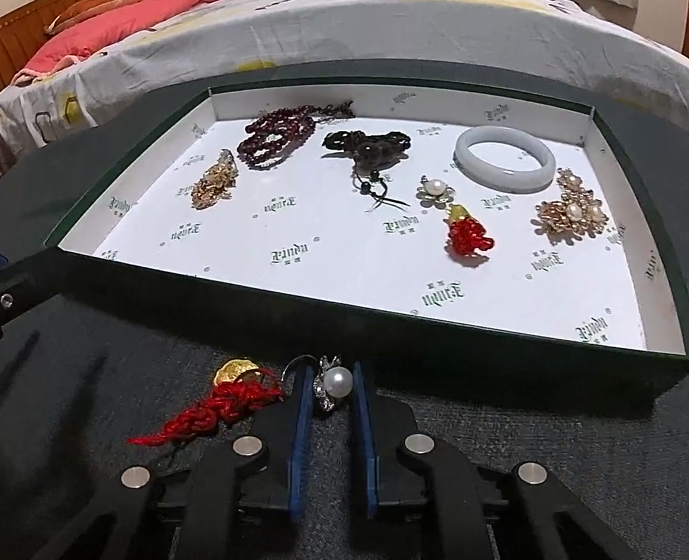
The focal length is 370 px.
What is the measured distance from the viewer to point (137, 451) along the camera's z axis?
0.12 m

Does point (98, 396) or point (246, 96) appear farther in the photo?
point (246, 96)

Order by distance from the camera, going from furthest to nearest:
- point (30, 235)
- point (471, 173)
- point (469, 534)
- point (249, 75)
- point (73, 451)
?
point (249, 75)
point (30, 235)
point (471, 173)
point (73, 451)
point (469, 534)

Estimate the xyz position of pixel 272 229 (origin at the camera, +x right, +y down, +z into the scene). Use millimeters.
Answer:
(-39, -28, 195)

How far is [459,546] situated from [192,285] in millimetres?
124

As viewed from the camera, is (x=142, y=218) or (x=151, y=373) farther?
(x=142, y=218)

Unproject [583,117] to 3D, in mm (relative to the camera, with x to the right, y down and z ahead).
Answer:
(179, -121, 211)

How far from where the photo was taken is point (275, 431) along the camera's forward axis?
0.09 m

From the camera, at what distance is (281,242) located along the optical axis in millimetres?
187

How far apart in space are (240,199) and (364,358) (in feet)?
0.44

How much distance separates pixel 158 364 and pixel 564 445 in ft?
0.56

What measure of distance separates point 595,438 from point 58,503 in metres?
0.23

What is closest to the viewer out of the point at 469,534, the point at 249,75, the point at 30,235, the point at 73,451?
the point at 469,534

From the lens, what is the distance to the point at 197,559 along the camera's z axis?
4.4 cm

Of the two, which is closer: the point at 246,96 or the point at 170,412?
the point at 170,412

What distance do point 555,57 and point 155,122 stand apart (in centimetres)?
51.1

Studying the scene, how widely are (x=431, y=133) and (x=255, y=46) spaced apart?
408 millimetres

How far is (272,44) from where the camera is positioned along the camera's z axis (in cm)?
47.5

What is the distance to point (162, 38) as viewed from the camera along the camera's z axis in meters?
0.52

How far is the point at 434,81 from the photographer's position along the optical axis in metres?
0.24

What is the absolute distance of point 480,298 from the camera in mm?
152

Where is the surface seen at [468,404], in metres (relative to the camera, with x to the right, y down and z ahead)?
(0.046, 0.045, 0.124)

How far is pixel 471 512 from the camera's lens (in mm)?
56
